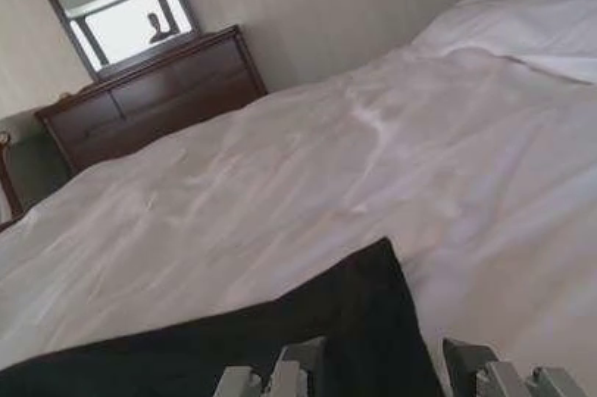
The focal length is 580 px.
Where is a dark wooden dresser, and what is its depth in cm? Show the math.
Pixel: (203, 81)
Edge pixels: (58, 143), (252, 58)
Apparent size = sqrt((252 - 58)^2 + (143 - 58)^2) = 212 px
Real size: about 112.9 cm
Distance = focal length * real size / apparent size = 580 * 112.9 / 212 = 308.9 cm
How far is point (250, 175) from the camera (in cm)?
81.7
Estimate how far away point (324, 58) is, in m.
3.584
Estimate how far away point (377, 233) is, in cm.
49.9
